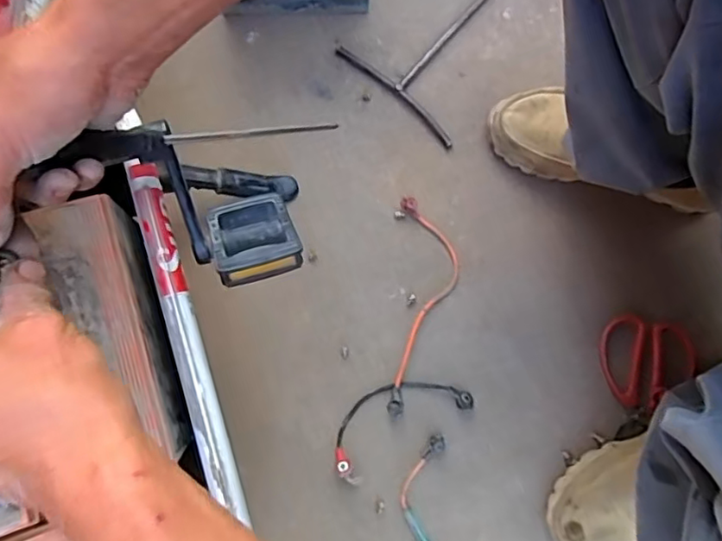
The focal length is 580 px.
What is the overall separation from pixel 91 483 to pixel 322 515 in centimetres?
44.1

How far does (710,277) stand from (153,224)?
1.922 ft

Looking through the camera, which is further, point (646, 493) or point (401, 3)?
point (401, 3)

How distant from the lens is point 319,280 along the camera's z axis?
2.137ft

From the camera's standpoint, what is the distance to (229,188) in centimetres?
62.2

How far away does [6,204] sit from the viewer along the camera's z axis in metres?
0.294

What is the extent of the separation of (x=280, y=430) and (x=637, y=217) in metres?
0.468

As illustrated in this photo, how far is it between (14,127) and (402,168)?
45.6 centimetres

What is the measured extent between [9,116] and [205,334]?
1.280 ft

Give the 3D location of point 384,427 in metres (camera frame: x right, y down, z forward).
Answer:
(0.026, 0.165, 0.642)

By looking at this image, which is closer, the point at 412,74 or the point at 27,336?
the point at 27,336

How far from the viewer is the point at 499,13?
26.78 inches

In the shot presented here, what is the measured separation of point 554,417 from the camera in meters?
0.648

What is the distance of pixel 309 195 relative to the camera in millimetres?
664

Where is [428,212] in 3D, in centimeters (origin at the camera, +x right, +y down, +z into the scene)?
(7.8, -6.8, 66.5)

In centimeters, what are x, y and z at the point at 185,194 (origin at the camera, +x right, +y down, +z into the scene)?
(-12.3, -5.4, 40.8)

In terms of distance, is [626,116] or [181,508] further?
[626,116]

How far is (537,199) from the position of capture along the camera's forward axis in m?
0.665

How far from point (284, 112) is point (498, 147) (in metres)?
0.255

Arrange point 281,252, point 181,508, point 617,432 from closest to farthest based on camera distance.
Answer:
point 181,508 < point 281,252 < point 617,432

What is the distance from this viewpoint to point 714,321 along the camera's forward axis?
654 mm

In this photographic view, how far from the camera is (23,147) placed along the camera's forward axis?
10.73 inches

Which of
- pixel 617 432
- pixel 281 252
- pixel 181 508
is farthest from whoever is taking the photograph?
pixel 617 432
